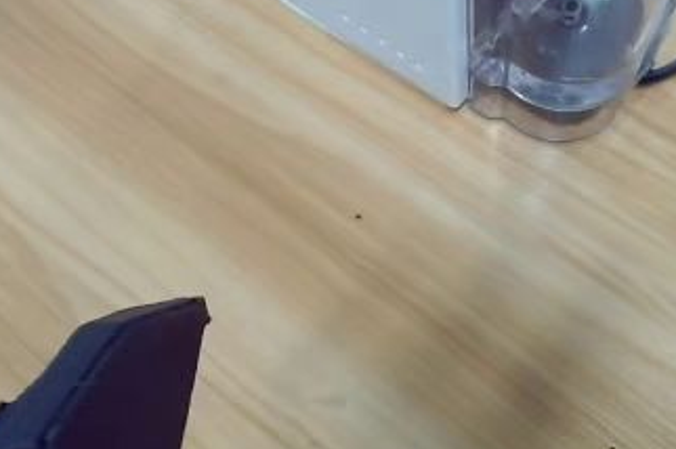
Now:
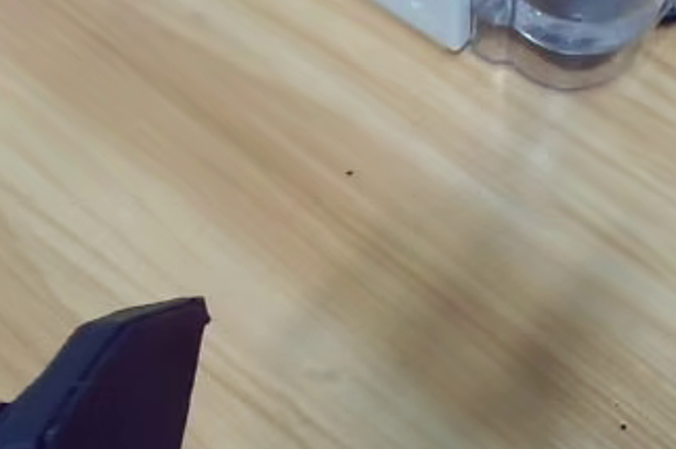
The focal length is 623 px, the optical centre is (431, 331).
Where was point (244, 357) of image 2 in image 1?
[256, 383]
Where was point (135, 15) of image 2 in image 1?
[163, 74]
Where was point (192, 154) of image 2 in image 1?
[213, 198]
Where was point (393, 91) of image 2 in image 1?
[398, 142]
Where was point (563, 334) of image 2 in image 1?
[555, 363]
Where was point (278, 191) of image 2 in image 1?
[291, 232]
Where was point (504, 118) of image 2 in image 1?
[499, 167]
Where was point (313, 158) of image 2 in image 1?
[324, 202]
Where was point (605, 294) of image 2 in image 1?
[593, 326]
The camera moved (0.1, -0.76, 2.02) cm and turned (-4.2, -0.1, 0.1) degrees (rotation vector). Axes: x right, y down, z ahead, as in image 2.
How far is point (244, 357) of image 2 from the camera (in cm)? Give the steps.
Match in image 1: (256, 383)
Lens distortion: small
Corrected for the turn = (256, 383) rotated by (4.2, 0.1, -0.1) degrees = (258, 338)
Shift in y = 338 − 357 = -19 px
Pixels from centre = 338 − 331 = 7 px
Depth = (focal length × move down − pixels from centre × move ahead) ÷ shift = (623 × (-0.76) − 7 × 2.02) ÷ (-19) = (-473.48 − 14.14) ÷ (-19) = -487.62 ÷ (-19) = 25.7 cm
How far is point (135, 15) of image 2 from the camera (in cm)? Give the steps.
Match in image 1: (163, 74)
Lens distortion: small
Corrected for the turn = (163, 74) rotated by (4.2, 0.1, -0.1) degrees = (155, 20)
Shift in x = 155 − 135 = 20 px
Pixels from centre = 155 − 431 = -276 px
Depth = (focal length × move right − pixels from centre × move ahead) ÷ shift = (623 × 0.1 − (-276) × 2.02) ÷ 20 = (62.3 − (-557.52)) ÷ 20 = 619.82 ÷ 20 = 31.0 cm
